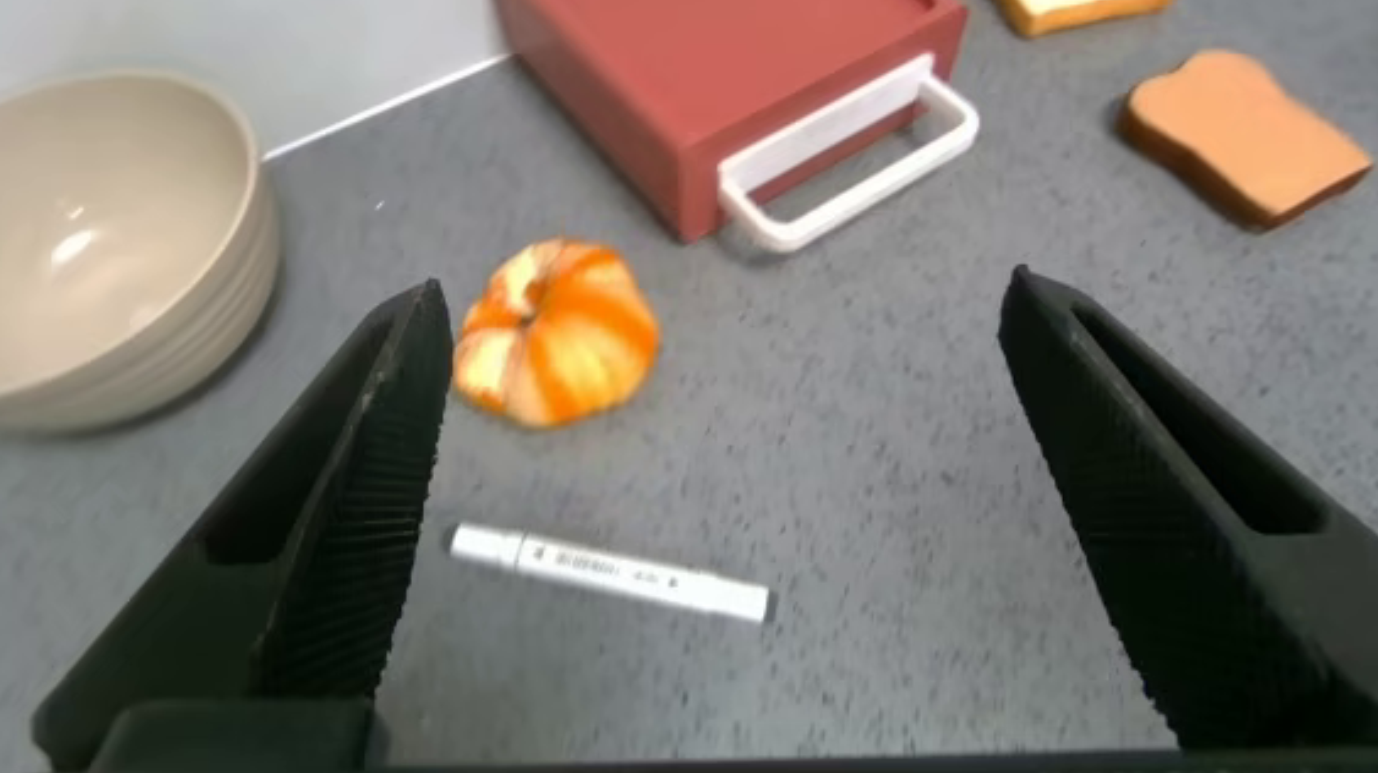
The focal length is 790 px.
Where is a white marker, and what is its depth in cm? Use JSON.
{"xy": [534, 556], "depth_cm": 34.8}
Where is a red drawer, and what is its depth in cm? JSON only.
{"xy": [735, 42], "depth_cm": 43.6}
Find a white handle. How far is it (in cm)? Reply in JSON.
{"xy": [870, 103], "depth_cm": 44.3}
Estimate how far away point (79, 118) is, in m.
0.42
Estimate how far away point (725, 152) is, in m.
0.41
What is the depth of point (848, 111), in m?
0.44
